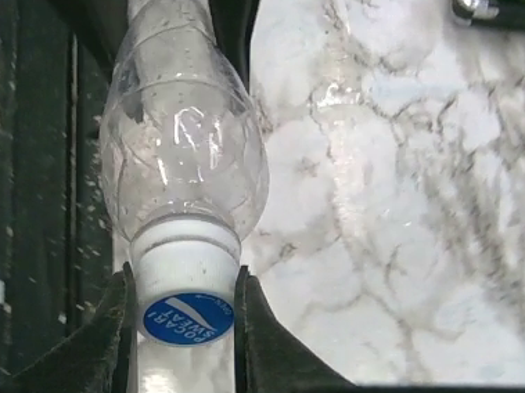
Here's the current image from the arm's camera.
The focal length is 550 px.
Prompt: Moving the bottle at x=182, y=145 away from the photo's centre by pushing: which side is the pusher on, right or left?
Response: right

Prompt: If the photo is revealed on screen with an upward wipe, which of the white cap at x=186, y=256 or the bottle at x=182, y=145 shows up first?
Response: the white cap

